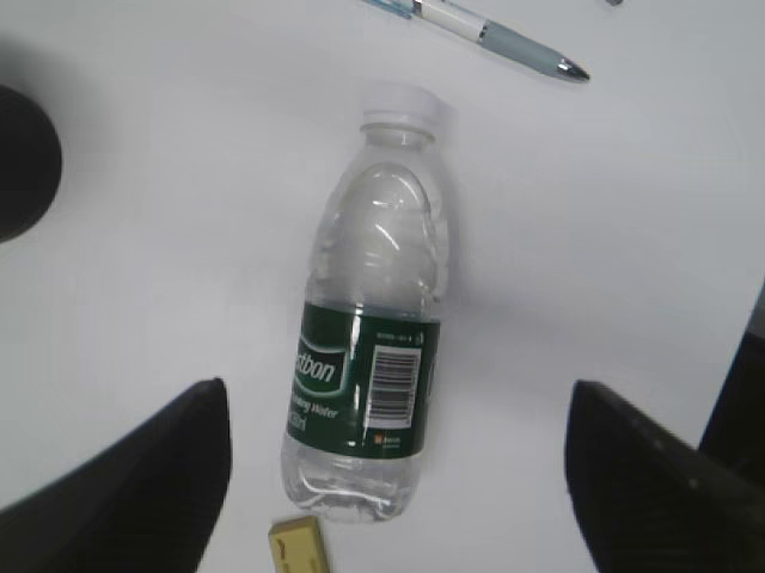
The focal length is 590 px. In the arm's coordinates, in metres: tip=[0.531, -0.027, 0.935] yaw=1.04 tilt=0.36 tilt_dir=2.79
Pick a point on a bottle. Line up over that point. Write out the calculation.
Bottle: pixel (362, 381)
Where the gripper would land: (407, 343)
Gap right in the picture ~ -0.017 m
Gap up in the picture ~ -0.014 m
Picture right, in the arm's axes = (cos(yaw), sin(yaw)) = (cos(1.04), sin(1.04)) = (0.506, 0.862)
Picture up, in the arm's axes = (-sin(yaw), cos(yaw)) = (-0.862, 0.506)
Move = gap right * picture right + gap up * picture up = -0.017 * (0.506, 0.862) + (-0.014) * (-0.862, 0.506) = (0.003, -0.022) m
Target = tip + move = (0.531, -0.027) + (0.003, -0.022) = (0.534, -0.049) m
Distance to move = sqrt(0.003**2 + (-0.022)**2) = 0.022 m
Lined up already (within 0.02 m)? 0.022 >= 0.02, so no
